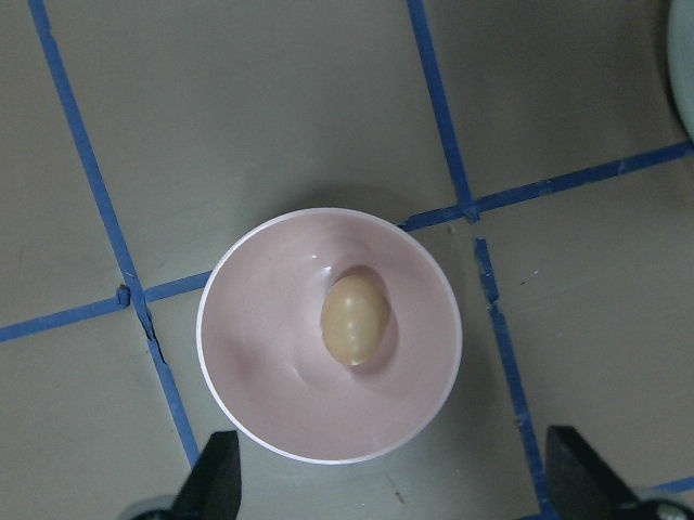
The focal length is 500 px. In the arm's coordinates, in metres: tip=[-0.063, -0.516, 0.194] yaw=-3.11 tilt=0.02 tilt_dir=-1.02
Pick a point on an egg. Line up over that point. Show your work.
Egg: at (355, 313)
Going straight down, the gripper lands at: (373, 329)
Offset right in the image ≈ -0.012 m
Offset up in the image ≈ 0.010 m
Image right, in the arm's axes = (cos(yaw), sin(yaw)) = (cos(-3.11), sin(-3.11)) = (-1.000, -0.032)
Image up, in the arm's axes = (-sin(yaw), cos(yaw)) = (0.032, -1.000)
Move = offset right × image right + offset up × image up = -0.012 × (-1.000, -0.032) + 0.010 × (0.032, -1.000) = (0.012, -0.010) m
New position = tip + move = (-0.063, -0.516) + (0.012, -0.010) = (-0.051, -0.526) m
Length of the move = √(0.012² + (-0.010)²) = 0.016 m
Already lined up (within 0.02 m)? 0.016 < 0.02, so yes
